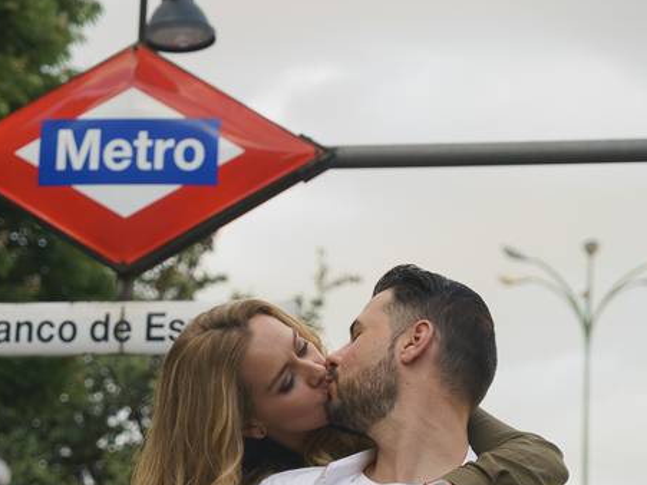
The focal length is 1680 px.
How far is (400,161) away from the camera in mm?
7884

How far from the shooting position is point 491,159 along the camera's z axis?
306 inches

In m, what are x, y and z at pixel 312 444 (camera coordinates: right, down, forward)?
(-0.03, 0.49, 4.06)

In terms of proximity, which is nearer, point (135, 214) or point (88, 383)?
point (135, 214)

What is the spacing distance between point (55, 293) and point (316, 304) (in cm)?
1361

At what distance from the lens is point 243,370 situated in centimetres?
387

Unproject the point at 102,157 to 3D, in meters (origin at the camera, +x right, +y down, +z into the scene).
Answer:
(-1.01, -0.39, 7.70)

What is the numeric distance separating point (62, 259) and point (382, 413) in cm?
1863

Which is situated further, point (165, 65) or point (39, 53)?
point (39, 53)

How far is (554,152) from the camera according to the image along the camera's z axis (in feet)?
25.4

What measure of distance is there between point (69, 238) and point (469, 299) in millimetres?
4321

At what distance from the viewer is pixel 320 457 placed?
4.06 m

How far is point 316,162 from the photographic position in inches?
305

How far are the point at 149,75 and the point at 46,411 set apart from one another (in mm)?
15380

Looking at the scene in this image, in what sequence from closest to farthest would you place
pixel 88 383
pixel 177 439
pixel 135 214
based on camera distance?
pixel 177 439, pixel 135 214, pixel 88 383

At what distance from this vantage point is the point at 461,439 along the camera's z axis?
139 inches

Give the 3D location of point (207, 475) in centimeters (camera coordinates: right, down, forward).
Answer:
(-26, 51, 370)

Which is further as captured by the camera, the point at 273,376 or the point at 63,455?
the point at 63,455

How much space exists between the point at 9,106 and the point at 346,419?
16.4m

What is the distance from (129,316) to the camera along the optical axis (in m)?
7.22

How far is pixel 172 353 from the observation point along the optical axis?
12.9 ft

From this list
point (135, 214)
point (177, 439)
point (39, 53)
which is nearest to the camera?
point (177, 439)

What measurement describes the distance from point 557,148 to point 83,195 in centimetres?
218
